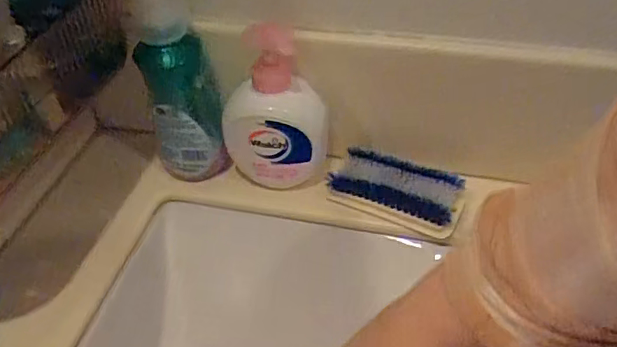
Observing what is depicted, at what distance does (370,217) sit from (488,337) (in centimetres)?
26.1

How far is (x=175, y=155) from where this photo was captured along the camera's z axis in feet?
1.896

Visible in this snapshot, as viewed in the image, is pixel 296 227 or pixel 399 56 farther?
pixel 296 227

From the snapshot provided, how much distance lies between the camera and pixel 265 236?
1.959 feet

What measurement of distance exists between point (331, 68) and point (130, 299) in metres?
0.350

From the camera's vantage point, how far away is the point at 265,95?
1.677 feet

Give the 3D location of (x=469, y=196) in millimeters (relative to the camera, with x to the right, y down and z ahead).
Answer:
(159, 23, 541)

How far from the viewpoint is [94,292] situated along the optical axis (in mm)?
535

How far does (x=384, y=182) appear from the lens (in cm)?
55.1

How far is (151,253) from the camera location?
626 mm

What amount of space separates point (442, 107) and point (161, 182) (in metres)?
0.308

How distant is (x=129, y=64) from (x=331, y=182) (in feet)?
0.742

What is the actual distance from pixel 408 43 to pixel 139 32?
24.2cm

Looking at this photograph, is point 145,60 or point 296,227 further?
point 296,227

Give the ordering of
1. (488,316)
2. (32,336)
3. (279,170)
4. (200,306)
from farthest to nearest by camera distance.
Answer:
(200,306) → (279,170) → (32,336) → (488,316)

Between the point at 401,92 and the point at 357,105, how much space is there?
0.160 feet

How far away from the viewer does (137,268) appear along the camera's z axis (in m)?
0.631

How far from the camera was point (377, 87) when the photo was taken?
54.5cm

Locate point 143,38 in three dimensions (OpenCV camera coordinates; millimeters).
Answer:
(-147, -120, 485)

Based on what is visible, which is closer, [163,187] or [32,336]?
[32,336]

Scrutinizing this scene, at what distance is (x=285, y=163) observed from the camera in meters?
0.553

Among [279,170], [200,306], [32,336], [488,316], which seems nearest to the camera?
[488,316]

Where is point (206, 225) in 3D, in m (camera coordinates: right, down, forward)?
(-0.113, 0.058, 0.603)
